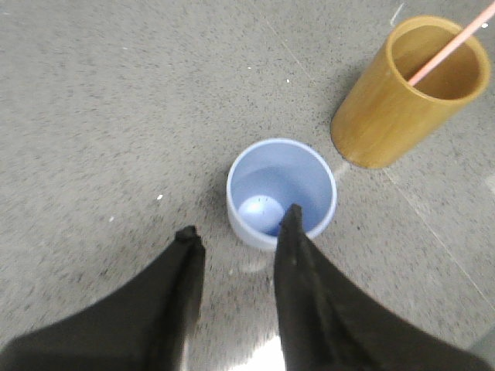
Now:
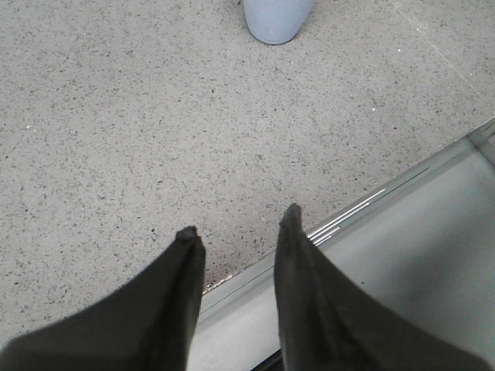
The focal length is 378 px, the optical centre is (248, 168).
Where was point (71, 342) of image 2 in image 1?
on the gripper
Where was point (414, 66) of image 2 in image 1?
[415, 264]
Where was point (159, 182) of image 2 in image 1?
out of view
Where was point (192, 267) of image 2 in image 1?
on the gripper
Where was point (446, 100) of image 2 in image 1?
[450, 307]
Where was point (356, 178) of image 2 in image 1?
out of view
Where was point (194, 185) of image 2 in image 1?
out of view
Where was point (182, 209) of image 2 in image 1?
out of view
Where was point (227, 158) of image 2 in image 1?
out of view
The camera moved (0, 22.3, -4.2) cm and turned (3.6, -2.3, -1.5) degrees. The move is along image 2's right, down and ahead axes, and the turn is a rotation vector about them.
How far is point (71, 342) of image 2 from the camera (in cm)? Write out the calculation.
Match in image 1: it moves with the camera, so can't triangulate
Depth by eye ≈ 5.9 cm
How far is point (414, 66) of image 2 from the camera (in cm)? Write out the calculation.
Match in image 1: (415, 264)
Lens distortion: small
Corrected for the turn = (415, 264) rotated by (-3.6, 2.3, 1.5) degrees = (434, 297)
Parallax in y = 297 − 66 = 231 px
Pixels from centre = 297 − 168 = 129 px
Depth = (focal length × move down − pixels from centre × move ahead) ÷ parallax = (378 × 22.3 − 129 × (-4.2)) ÷ 231 = (8429.4 − (-541.8)) ÷ 231 = 8971.2 ÷ 231 = 38.8 cm
